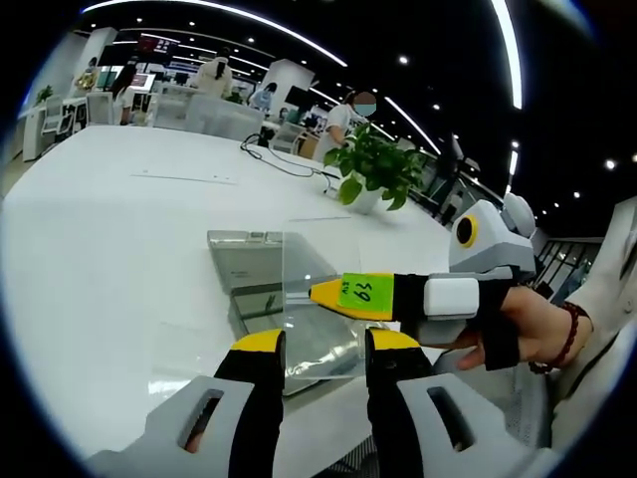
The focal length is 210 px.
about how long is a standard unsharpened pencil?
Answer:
a standard unsharpened pencil is about 19 cm, or 7.5 inches, long.
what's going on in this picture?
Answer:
two hand-held grippers with yellow tips are working with a clear flat piece over a silvery case on a white table, with a potted plant and people in an office behind.
am i right that the box seen at (250, 259) is further from camera than the spot at (436, 196)
Answer:
no
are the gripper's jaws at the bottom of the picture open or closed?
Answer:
they're partly open
